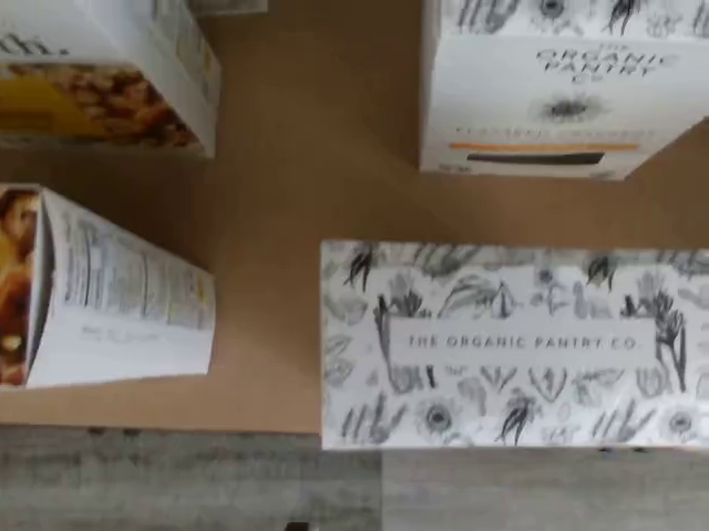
### Tell me how far into the scene the spot at (96, 125) sits, measured from the camera.
Looking through the camera, the spot at (96, 125) is about 13.6 inches away.

### Taking the spot at (566, 274) as the reference, how far behind it is the spot at (270, 309) in depth?
The front-to-back separation from the spot at (566, 274) back to the spot at (270, 309) is 7.6 inches.

### between the spot at (510, 368) and the spot at (558, 240) which is further from camera
Depth comparison of the spot at (510, 368) and the spot at (558, 240): the farther is the spot at (558, 240).

### distance from camera to the spot at (291, 426)?
The scene depth at the spot at (291, 426) is 15.1 inches.

### Has the spot at (583, 108) got more than 26 inches of space between it and the camera? Answer yes or no.
No

### How far does the spot at (510, 368) sit from the spot at (583, 108)?
A straight line from the spot at (583, 108) to the spot at (510, 368) would be 5.4 inches long.

